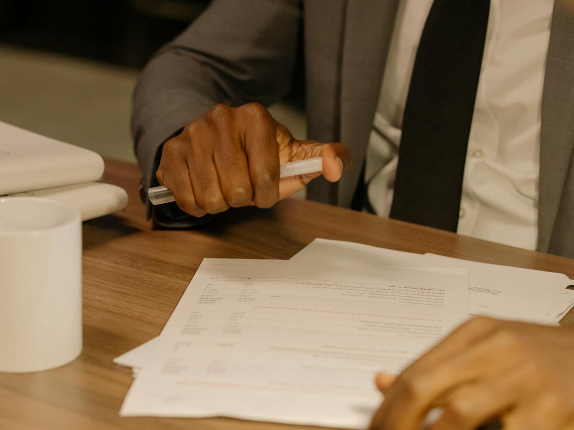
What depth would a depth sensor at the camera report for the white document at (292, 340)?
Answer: The distance from the camera to the white document at (292, 340) is 31.4 in.
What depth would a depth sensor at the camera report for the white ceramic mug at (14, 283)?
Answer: The distance from the camera to the white ceramic mug at (14, 283) is 28.5 in.
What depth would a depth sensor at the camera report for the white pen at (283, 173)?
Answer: The distance from the camera to the white pen at (283, 173) is 37.1 in.
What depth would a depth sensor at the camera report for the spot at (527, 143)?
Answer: The distance from the camera to the spot at (527, 143) is 47.6 in.
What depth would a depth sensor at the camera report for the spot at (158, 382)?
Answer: The distance from the camera to the spot at (158, 382) is 29.3 in.
